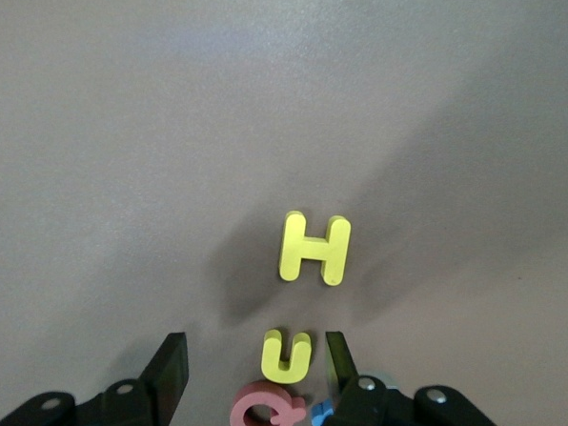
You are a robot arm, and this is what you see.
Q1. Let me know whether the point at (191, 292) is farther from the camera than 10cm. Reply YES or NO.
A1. YES

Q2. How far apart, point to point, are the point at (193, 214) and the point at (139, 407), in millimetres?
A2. 90mm

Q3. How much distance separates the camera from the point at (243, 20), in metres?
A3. 0.156m

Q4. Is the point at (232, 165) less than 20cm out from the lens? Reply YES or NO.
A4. YES

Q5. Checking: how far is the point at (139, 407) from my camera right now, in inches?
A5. 3.9in

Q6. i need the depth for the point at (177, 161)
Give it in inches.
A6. 6.6in

